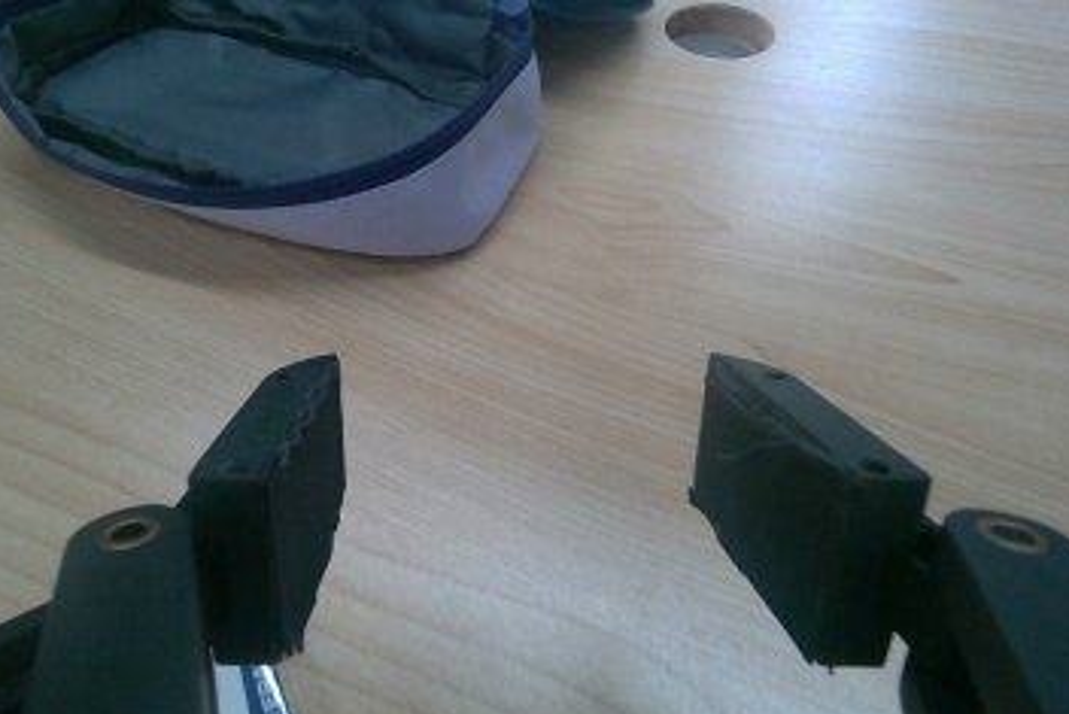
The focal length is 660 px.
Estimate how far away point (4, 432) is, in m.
0.194
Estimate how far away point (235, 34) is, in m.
0.306
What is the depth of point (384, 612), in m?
0.160
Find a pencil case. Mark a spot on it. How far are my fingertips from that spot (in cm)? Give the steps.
Where the fingertips would meet: at (518, 402), depth ≈ 11.2 cm
Pencil case: at (323, 123), depth ≈ 26.7 cm
Ahead = object depth - fingertip depth = 26.7 - 11.2 = 15.5 cm
Right of the fingertips ≈ -6.7 cm
Down from the fingertips ≈ -10.4 cm
Total distance = √(ahead² + right² + down²) = √(15.5² + (-6.7)² + (-10.4)²) = 19.8 cm
